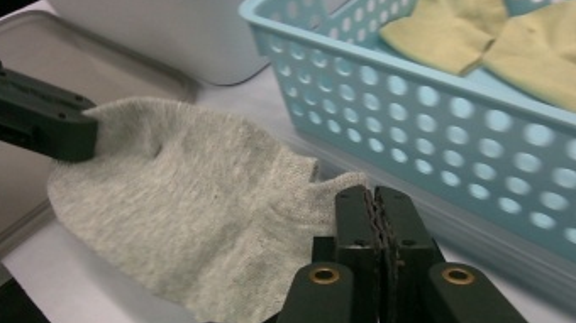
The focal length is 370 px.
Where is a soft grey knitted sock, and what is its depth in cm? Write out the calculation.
Location: (195, 203)
Endpoints: (145, 286), (242, 119)
Size in the image = sqrt((242 - 145)**2 + (286 - 119)**2) = 193 px
True size ~ 7.7 cm
Depth = focal length * true size / size in the image = 370 * 7.7 / 193 = 14.8 cm
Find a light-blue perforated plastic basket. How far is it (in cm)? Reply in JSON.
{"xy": [575, 185], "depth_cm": 13.8}
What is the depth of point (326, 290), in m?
0.066
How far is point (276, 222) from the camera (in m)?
0.141
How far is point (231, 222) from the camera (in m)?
0.153
